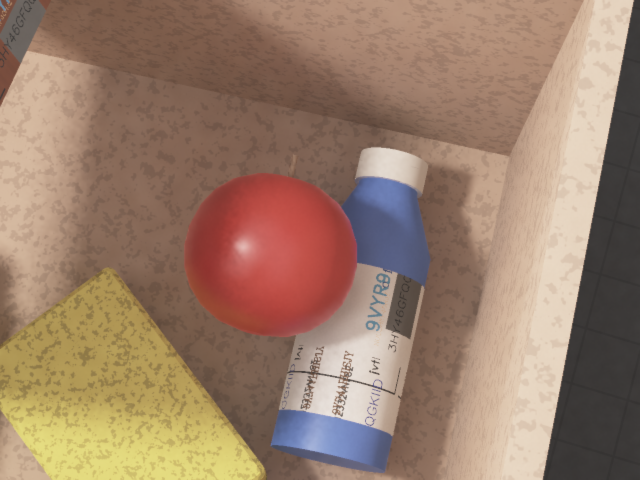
> How far from the camera would you say the surface at [395, 322] is?
607mm
> Looking at this photo, what's the depth of the bottle seen at [365, 330]?
601mm
> Find the depth of the surface at [110, 204].
663mm
> What distance is the surface at [464, 207] from the camera at?
664mm
> What's farther from the viewpoint: the surface at [123, 87] or the surface at [571, 286]?
the surface at [123, 87]
> Find the depth of the surface at [64, 391].
605mm
